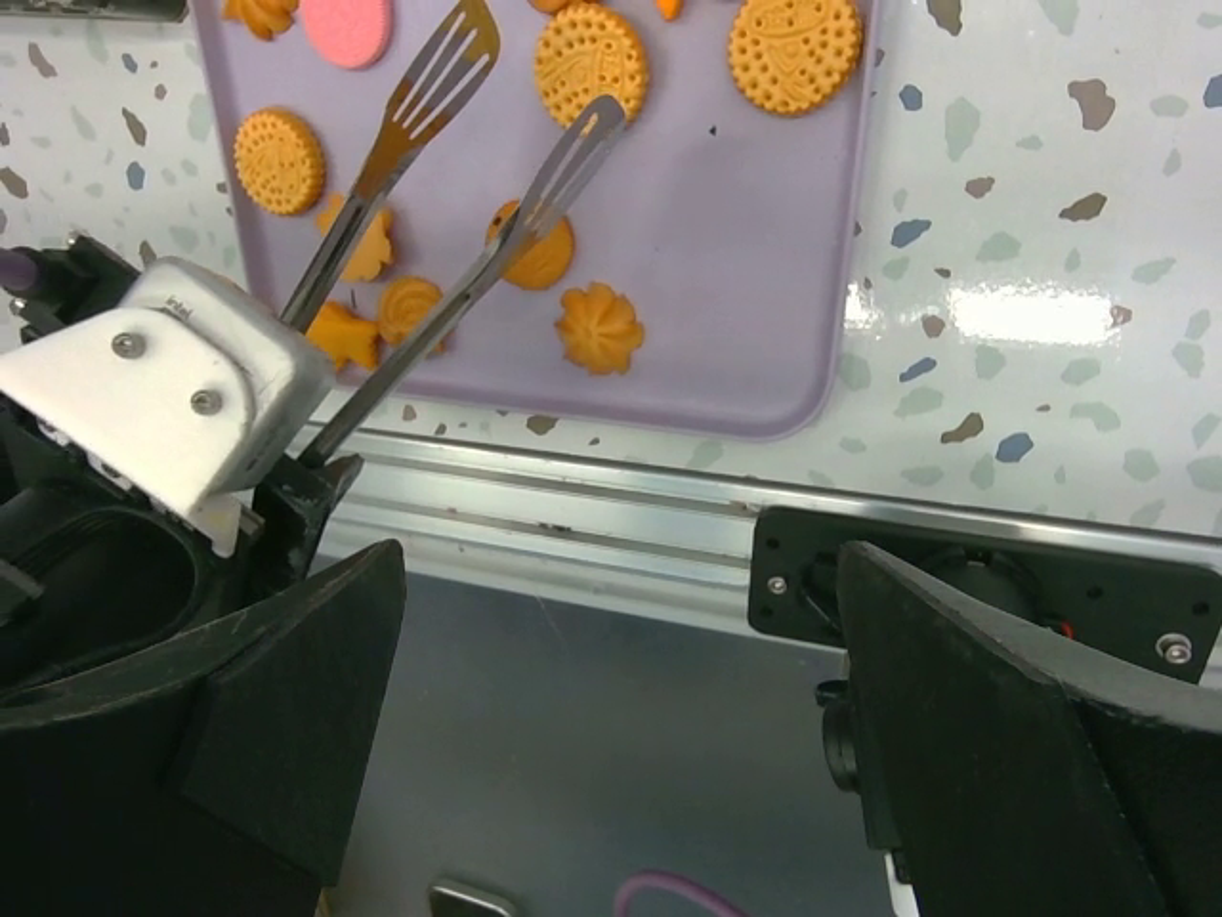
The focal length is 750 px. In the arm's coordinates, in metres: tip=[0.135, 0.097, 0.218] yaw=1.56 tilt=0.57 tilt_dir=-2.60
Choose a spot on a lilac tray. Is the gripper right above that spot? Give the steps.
Lilac tray: pixel (718, 211)
Where the gripper would land: (775, 336)
Error right in the picture ≈ -0.028 m
Error up in the picture ≈ 0.052 m
Picture right, in the arm's axes = (cos(yaw), sin(yaw)) = (cos(1.56), sin(1.56)) = (0.011, 1.000)
Picture up, in the arm's axes = (-sin(yaw), cos(yaw)) = (-1.000, 0.011)
Move = error right × picture right + error up × picture up = -0.028 × (0.011, 1.000) + 0.052 × (-1.000, 0.011) = (-0.052, -0.027) m
Goal = tip + move = (0.135, 0.097) + (-0.052, -0.027) = (0.083, 0.070) m
Length of the move = √((-0.052)² + (-0.027)²) = 0.059 m
Lined up (within 0.02 m)? 0.059 ≥ 0.02, so no
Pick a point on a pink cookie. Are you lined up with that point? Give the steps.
Pink cookie: pixel (350, 37)
Where the gripper would land: (775, 336)
Error right in the picture ≈ -0.194 m
Error up in the picture ≈ 0.123 m
Picture right, in the arm's axes = (cos(yaw), sin(yaw)) = (cos(1.56), sin(1.56)) = (0.011, 1.000)
Picture up, in the arm's axes = (-sin(yaw), cos(yaw)) = (-1.000, 0.011)
Move = error right × picture right + error up × picture up = -0.194 × (0.011, 1.000) + 0.123 × (-1.000, 0.011) = (-0.125, -0.193) m
Goal = tip + move = (0.135, 0.097) + (-0.125, -0.193) = (0.010, -0.096) m
Length of the move = √((-0.125)² + (-0.193)²) = 0.230 m
Lined up (within 0.02 m)? 0.230 ≥ 0.02, so no
